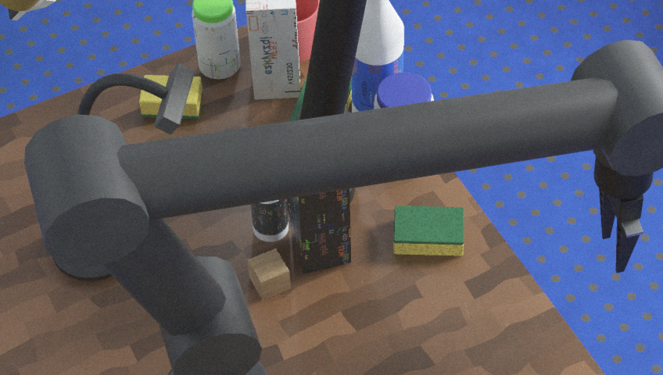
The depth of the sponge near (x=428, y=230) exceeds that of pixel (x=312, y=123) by 48 centimetres.
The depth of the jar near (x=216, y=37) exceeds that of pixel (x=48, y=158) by 72 centimetres.
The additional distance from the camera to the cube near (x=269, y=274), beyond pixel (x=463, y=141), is 39 centimetres.
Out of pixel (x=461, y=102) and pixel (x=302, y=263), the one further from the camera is pixel (x=302, y=263).
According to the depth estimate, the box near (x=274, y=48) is 220 centimetres from the camera.
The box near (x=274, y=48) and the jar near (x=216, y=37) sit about 10 centimetres from each other.
